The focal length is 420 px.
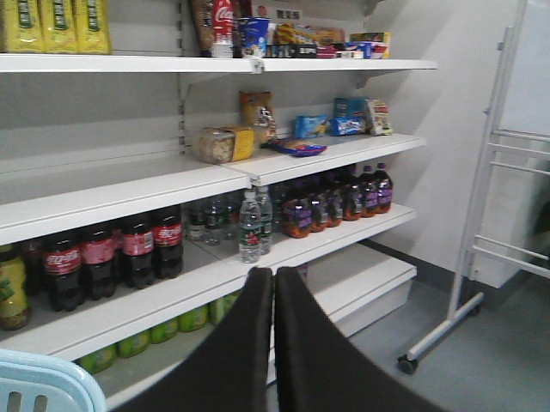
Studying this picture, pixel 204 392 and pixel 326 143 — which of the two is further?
pixel 326 143

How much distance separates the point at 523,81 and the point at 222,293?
1.062m

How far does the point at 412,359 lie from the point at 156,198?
1.023m

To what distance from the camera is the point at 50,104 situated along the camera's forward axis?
1.071m

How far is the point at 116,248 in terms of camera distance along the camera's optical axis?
1.099m

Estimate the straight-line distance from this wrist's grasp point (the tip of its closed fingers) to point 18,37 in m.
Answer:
0.854

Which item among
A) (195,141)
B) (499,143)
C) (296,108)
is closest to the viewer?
(195,141)

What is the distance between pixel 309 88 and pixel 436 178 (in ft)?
2.279

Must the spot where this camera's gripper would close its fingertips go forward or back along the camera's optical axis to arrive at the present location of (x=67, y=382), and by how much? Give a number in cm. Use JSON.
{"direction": "forward", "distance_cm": 15.3}

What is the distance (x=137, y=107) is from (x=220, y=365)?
1.234m

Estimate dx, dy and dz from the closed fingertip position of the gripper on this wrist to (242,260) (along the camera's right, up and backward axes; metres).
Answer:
(-0.089, -0.173, -1.161)

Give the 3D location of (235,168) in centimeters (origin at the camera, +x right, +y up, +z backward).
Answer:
(-10.3, 6.9, -117.7)

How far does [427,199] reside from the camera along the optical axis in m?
1.905

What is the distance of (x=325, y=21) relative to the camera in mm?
1555

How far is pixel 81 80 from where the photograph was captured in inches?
43.33

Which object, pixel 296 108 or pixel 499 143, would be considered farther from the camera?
pixel 296 108

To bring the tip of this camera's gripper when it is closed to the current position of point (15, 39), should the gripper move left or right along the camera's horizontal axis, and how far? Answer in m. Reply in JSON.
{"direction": "left", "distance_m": 0.460}

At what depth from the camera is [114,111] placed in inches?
46.26

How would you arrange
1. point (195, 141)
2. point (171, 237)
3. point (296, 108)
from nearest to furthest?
point (171, 237) < point (195, 141) < point (296, 108)

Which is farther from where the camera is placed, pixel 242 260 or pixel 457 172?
pixel 457 172

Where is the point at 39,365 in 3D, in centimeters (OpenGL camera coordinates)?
(-15.2, -11.3, -28.1)

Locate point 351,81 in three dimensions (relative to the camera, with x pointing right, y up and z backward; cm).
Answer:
(33.7, 47.8, -181.6)

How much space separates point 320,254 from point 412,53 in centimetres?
100.0

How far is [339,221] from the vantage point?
155.3 centimetres

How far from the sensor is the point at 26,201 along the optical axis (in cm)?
89.4

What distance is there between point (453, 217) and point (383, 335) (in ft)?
1.970

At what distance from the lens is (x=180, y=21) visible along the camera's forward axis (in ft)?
3.957
